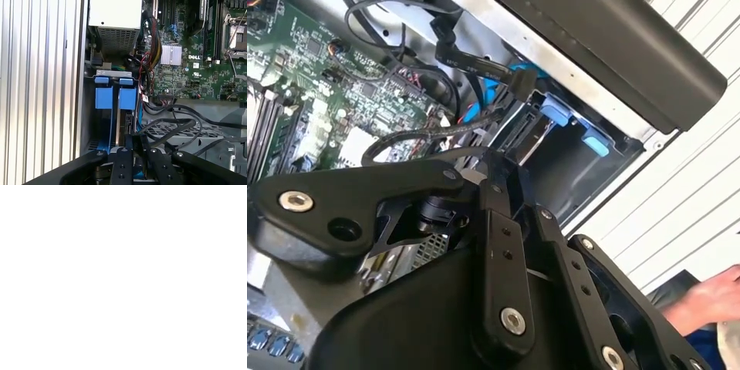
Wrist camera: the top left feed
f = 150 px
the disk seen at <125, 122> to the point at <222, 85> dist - 10.6 inches
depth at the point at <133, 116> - 7.8 inches
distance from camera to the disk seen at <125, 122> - 7.7 inches
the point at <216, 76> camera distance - 13.2 inches
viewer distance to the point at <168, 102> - 12.9 inches
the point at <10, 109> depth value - 13.0 inches
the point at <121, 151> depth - 4.2 inches
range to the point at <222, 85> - 13.4 inches
